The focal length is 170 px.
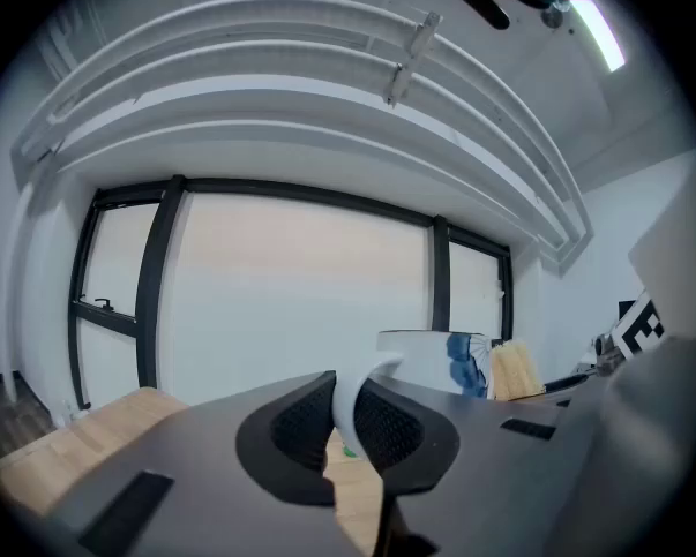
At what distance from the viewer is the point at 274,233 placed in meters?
0.90

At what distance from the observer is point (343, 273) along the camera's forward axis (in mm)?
957

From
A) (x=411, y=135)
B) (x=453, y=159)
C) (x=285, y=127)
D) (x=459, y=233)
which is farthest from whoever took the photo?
(x=459, y=233)

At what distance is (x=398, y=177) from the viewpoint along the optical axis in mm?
811

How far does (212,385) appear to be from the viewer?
67.5 centimetres

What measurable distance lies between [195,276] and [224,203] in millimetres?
446

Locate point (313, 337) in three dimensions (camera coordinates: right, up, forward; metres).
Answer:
(-0.177, -0.303, 0.858)

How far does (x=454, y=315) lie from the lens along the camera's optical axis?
1067 millimetres

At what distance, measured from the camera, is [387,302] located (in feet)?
3.27

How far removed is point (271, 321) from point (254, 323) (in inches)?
3.53

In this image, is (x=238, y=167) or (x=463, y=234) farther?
(x=463, y=234)

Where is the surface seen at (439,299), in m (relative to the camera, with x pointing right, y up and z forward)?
(0.561, -0.124, 1.008)

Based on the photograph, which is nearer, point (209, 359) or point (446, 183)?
point (209, 359)

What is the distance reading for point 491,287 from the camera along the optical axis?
3.978ft

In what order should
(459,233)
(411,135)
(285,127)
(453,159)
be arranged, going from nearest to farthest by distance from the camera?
(285,127), (411,135), (453,159), (459,233)

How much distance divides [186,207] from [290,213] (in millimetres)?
658

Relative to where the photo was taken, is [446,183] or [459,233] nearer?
[446,183]

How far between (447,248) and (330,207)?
2.615ft

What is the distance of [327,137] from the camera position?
670 millimetres

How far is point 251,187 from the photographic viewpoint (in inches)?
33.43

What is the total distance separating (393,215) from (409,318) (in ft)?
2.15

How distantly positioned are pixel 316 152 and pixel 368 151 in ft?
0.77

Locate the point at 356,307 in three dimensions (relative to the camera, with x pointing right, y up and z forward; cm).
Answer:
(4.4, -15.8, 94.3)
